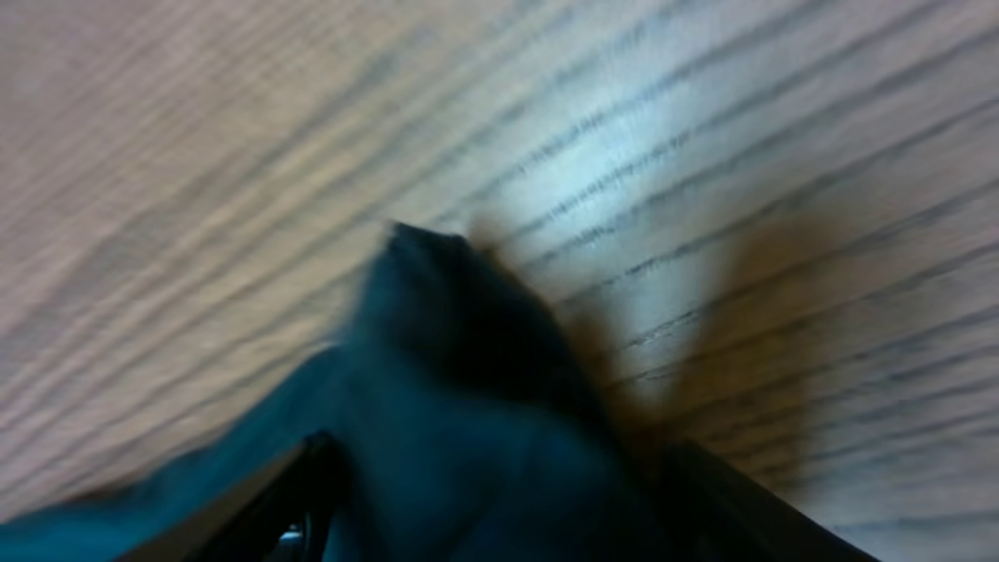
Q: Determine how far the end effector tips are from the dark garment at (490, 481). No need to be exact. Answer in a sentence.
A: The dark garment lies roughly 3 mm from the fingertips.
